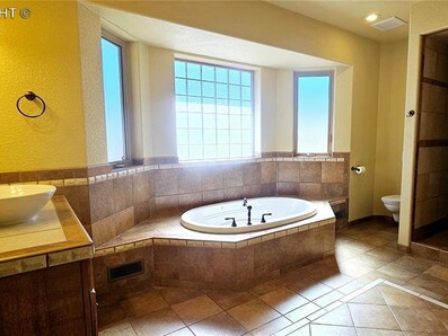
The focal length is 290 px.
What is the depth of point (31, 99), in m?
1.85
